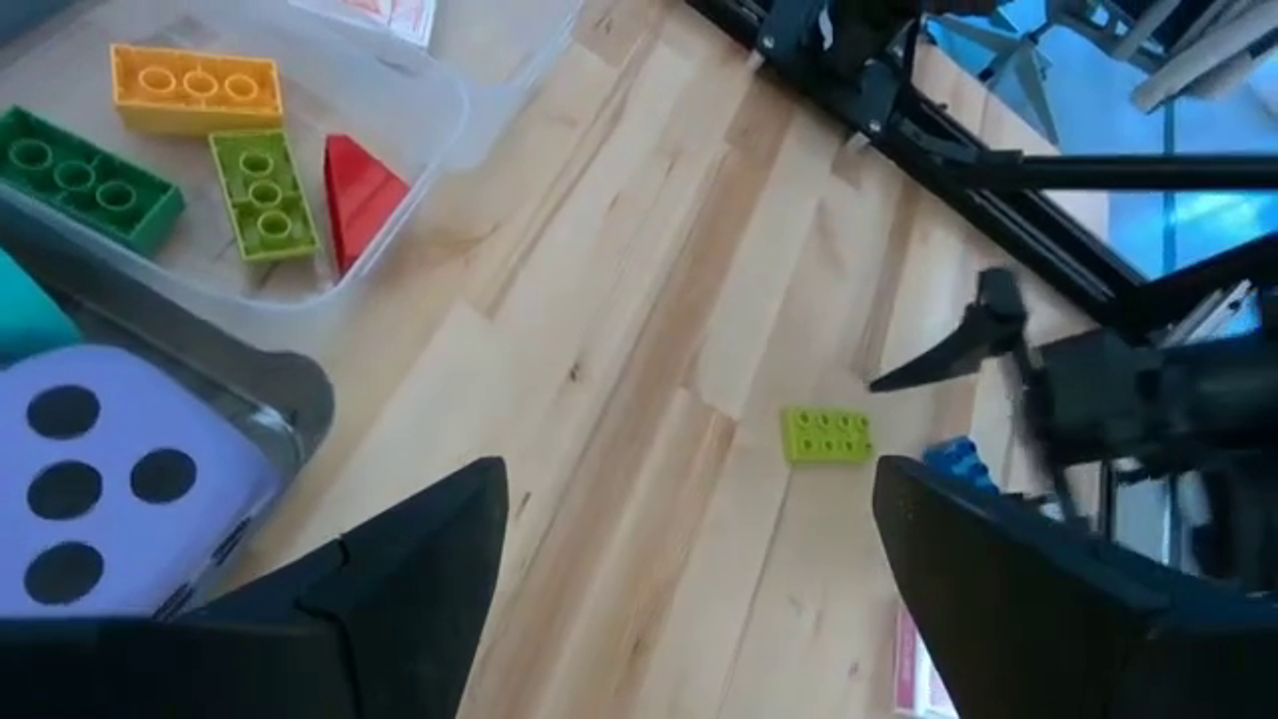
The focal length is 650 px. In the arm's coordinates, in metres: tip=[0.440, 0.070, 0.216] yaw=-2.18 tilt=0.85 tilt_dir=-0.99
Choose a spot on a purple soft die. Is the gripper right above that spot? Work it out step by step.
Purple soft die: at (134, 478)
Going straight down, the gripper lands at: (477, 591)
Error right in the picture ≈ -0.119 m
Error up in the picture ≈ 0.020 m
Picture right, in the arm's axes = (cos(yaw), sin(yaw)) = (cos(-2.18), sin(-2.18)) = (-0.572, -0.820)
Picture up, in the arm's axes = (-sin(yaw), cos(yaw)) = (0.820, -0.572)
Move = error right × picture right + error up × picture up = -0.119 × (-0.572, -0.820) + 0.020 × (0.820, -0.572) = (0.084, 0.086) m
Goal = tip + move = (0.440, 0.070) + (0.084, 0.086) = (0.524, 0.156) m
Distance to move = √(0.084² + 0.086²) = 0.120 m
Lined up (within 0.02 m)? 0.120 ≥ 0.02, so no
